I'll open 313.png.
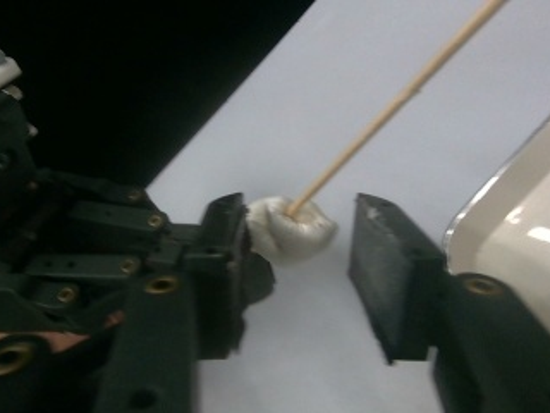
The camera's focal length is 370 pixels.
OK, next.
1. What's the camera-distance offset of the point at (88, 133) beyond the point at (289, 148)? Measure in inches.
13.1
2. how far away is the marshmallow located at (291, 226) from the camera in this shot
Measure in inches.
4.9
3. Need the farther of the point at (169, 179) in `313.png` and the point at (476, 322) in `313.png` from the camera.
point at (169, 179) in `313.png`
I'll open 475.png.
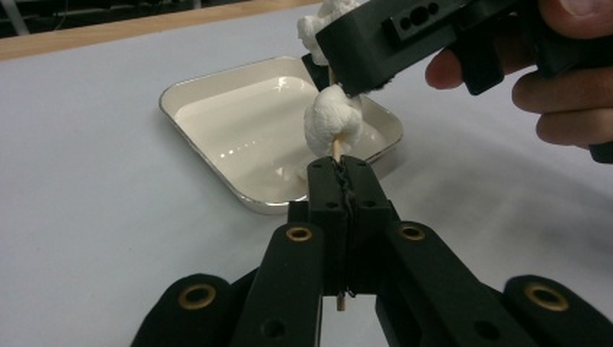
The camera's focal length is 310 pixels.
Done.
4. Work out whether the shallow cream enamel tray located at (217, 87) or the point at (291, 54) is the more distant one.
point at (291, 54)
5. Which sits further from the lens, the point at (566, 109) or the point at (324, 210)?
point at (566, 109)
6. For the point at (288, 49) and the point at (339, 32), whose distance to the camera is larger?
point at (288, 49)
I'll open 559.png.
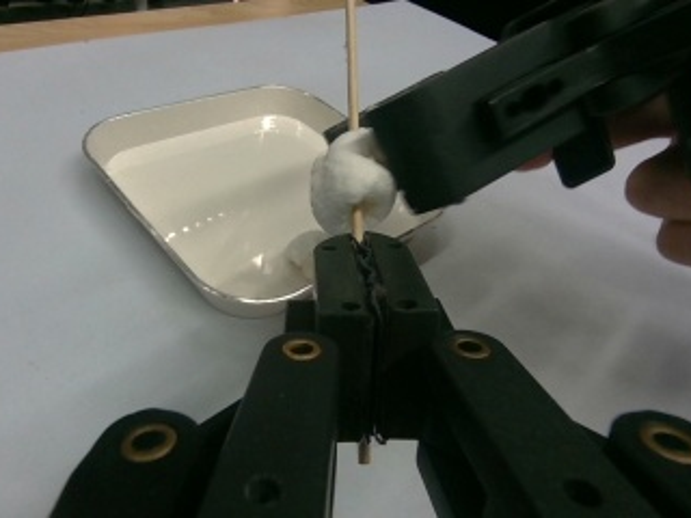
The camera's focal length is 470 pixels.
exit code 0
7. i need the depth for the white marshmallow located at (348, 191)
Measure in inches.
4.6
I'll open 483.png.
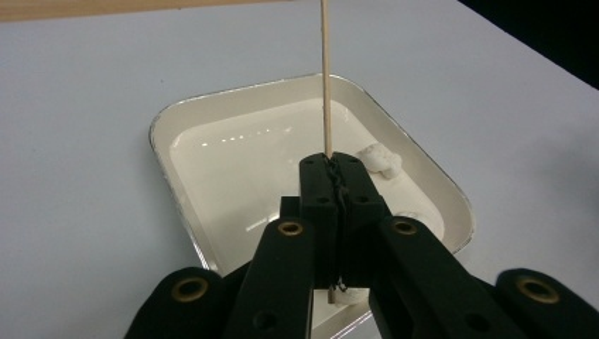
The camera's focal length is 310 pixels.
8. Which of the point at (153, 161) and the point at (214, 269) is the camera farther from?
point at (153, 161)
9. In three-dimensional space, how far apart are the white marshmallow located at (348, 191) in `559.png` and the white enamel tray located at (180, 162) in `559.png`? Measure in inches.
6.8
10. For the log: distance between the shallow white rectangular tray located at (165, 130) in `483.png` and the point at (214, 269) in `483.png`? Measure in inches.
3.4
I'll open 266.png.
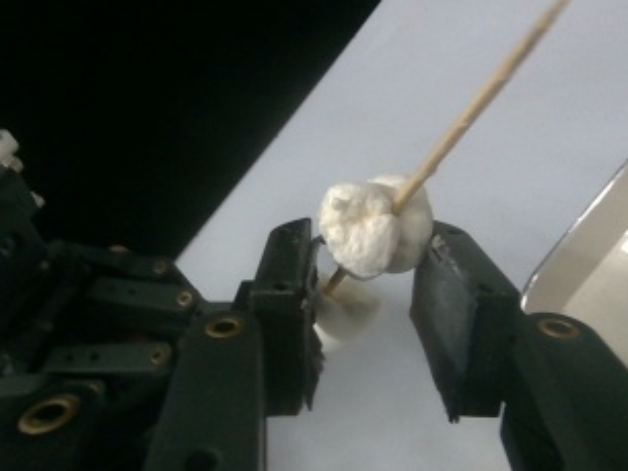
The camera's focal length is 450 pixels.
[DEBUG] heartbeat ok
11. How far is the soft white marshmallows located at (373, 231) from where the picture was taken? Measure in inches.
3.4
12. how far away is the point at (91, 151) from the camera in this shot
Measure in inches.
26.0
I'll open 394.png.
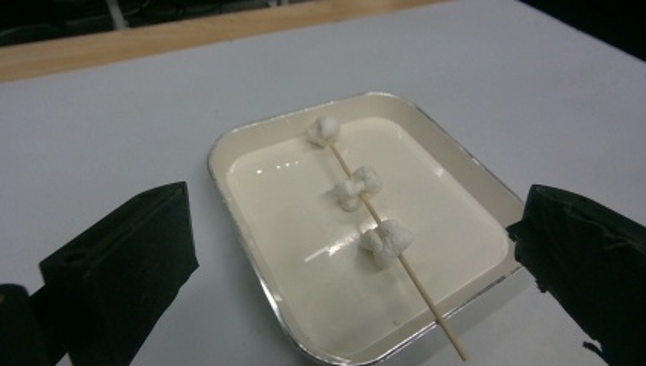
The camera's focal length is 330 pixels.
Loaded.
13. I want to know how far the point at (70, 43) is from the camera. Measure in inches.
12.6
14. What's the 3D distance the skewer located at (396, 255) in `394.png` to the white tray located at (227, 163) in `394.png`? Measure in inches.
4.5
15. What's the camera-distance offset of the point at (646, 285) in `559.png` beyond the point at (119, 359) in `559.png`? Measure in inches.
4.0
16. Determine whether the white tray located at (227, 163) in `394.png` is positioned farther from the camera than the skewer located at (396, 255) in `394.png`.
yep
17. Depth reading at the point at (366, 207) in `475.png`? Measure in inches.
3.0
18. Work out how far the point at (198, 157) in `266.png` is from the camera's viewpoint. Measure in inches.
27.1
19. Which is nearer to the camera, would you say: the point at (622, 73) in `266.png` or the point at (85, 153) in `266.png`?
point at (622, 73) in `266.png`
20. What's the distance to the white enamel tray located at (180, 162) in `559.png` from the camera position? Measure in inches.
10.1
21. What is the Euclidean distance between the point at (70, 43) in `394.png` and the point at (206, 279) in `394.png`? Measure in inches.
12.0
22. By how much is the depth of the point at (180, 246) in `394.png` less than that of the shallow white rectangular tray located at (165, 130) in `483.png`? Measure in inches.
3.6
